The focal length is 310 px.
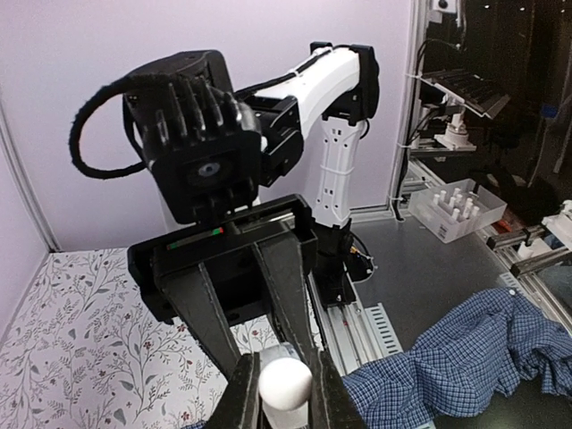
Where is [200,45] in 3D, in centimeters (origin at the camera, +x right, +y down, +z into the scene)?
(-17.2, -34.4, 55.5)

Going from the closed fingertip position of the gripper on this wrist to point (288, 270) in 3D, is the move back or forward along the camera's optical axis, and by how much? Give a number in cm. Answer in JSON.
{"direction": "forward", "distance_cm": 3.9}

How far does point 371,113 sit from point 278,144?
0.257 m

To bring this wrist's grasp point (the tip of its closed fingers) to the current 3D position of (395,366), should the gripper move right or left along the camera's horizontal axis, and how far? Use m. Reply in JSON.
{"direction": "right", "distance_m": 0.161}

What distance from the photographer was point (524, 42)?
279.8 centimetres

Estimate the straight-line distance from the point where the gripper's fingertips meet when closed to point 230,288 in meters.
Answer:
0.065

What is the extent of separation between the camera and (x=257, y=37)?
564 mm

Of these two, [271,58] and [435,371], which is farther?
[271,58]

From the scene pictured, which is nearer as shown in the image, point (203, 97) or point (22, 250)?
point (203, 97)

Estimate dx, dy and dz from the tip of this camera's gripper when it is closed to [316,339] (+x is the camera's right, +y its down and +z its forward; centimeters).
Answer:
(5.9, 17.8, 41.5)

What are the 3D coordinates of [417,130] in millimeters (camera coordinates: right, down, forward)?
(342, -202, 706)

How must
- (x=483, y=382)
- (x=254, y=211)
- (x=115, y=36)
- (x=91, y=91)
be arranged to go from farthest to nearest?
(x=91, y=91) → (x=115, y=36) → (x=483, y=382) → (x=254, y=211)

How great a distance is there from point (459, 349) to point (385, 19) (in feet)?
2.207

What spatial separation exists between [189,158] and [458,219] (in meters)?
0.807

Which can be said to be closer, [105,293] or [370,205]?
[105,293]

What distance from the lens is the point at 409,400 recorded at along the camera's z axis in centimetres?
36.2

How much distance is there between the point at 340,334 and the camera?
51.3 centimetres

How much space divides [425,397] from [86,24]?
940 mm

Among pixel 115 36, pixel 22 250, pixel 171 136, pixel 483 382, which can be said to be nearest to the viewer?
pixel 171 136

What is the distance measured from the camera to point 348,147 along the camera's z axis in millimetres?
464

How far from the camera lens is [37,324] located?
49.6 cm

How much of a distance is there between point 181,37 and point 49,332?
2.255 feet

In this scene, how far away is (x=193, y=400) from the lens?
1.341 feet

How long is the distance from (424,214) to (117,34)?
875 millimetres

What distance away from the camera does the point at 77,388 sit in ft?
1.300

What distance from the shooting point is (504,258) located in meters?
0.645

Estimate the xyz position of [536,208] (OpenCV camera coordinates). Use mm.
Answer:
(1265, -8, 1158)
